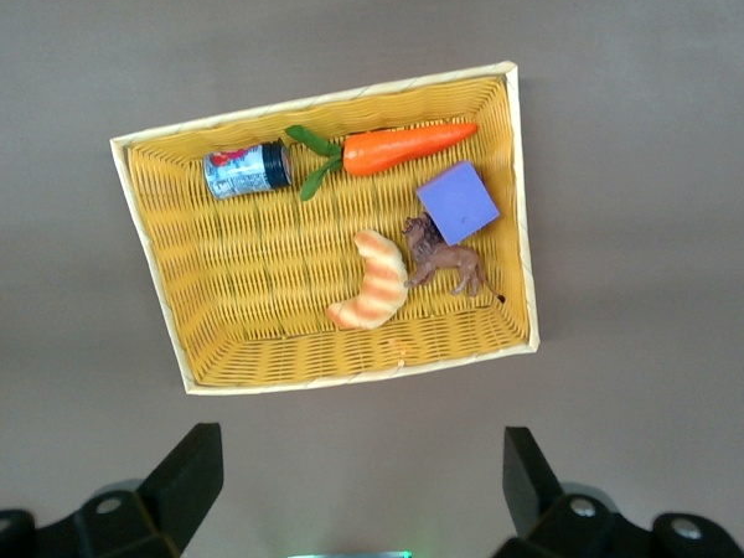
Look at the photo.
[request] In the wrist camera image, what side-to-side and up-down translation aligns the tool tip with the purple block? Use a full sentence.
[reply] You point straight at the purple block after moving 6.8 centimetres to the right and 8.6 centimetres up.
[request] In the wrist camera image, what side-to-side and up-down translation aligns the tool tip with the yellow basket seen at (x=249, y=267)? Use a full sentence.
[reply] You point straight at the yellow basket after moving 15.7 centimetres to the left and 1.0 centimetres up.
[request] In the wrist camera image, what side-to-side and up-down translation aligns the tool tip with the small lion figurine? Use a full sentence.
[reply] You point straight at the small lion figurine after moving 4.7 centimetres to the right and 2.9 centimetres up.
[request] If the jaws kept going straight ahead, would they pass within 3.1 centimetres of the striped croissant toy?
[reply] Yes
